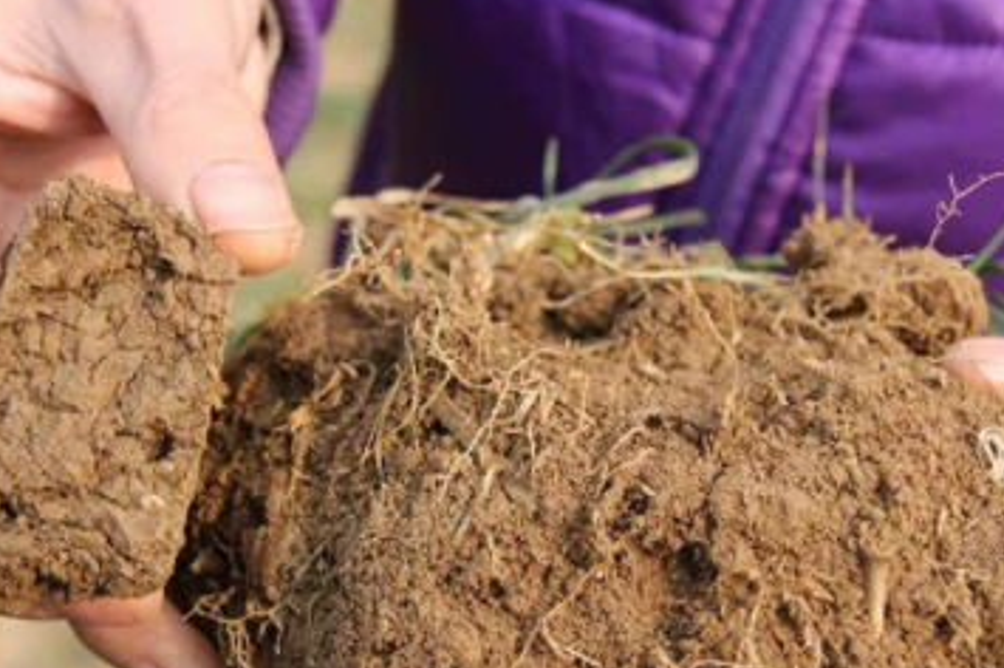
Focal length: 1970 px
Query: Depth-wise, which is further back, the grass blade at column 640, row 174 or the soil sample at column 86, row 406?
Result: The grass blade is the farther one.
